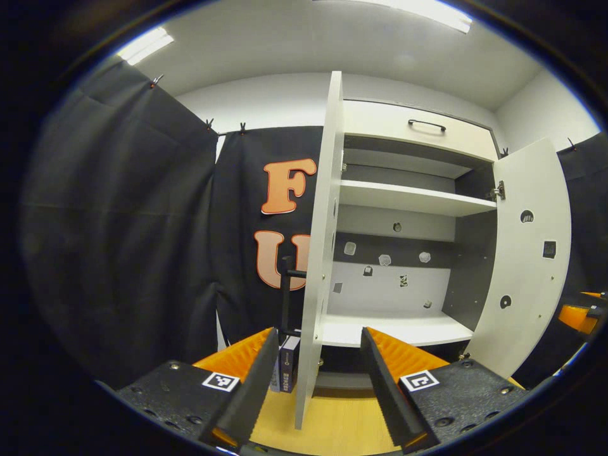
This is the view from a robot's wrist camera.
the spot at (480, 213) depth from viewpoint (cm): 21
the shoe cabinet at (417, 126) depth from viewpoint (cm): 19
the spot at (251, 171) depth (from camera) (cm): 46
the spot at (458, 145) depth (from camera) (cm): 18
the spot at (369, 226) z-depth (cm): 32
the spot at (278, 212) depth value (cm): 43
